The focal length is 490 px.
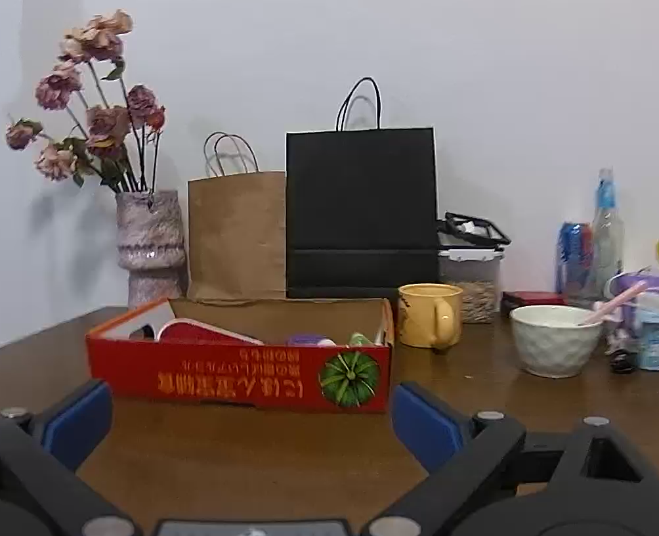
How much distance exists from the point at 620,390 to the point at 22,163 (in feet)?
4.120

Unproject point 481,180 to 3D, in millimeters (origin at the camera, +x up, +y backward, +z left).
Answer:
(158, -865, -284)

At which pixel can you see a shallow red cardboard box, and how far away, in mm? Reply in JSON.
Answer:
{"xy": [245, 378], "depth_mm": 467}

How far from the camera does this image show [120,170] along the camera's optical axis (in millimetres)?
839

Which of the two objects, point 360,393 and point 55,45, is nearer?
point 360,393

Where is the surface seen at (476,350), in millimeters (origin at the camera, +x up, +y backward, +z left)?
(-112, -649, -206)

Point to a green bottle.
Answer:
(361, 339)

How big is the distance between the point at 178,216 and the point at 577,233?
0.741m

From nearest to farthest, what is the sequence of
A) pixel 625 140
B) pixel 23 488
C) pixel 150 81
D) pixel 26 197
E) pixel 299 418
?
pixel 23 488 < pixel 299 418 < pixel 625 140 < pixel 150 81 < pixel 26 197

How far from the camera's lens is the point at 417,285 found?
0.744m

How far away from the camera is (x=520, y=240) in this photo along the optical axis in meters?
0.870

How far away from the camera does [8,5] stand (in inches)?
37.24

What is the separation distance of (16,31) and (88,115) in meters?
0.561

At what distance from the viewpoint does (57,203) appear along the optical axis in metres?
0.997

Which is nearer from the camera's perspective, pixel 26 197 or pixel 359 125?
pixel 359 125

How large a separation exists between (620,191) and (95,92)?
43.65 inches

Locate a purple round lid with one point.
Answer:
(309, 341)

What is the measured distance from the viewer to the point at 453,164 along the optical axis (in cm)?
86.9

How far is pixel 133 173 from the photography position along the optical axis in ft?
2.823

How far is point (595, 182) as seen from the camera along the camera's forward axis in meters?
0.830
